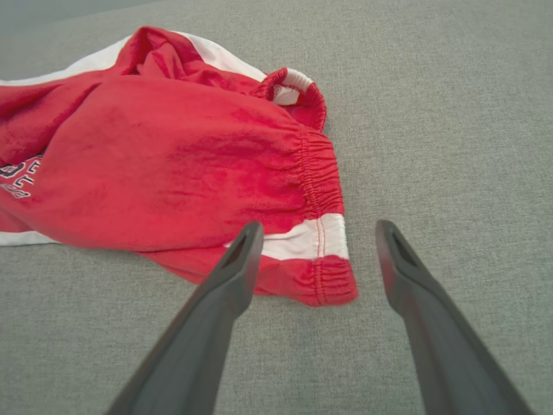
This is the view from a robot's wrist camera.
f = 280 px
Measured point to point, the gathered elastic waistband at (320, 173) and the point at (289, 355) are 4.2 in apart.
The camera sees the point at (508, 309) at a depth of 5.9 in.
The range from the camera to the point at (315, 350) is 6.4 in.
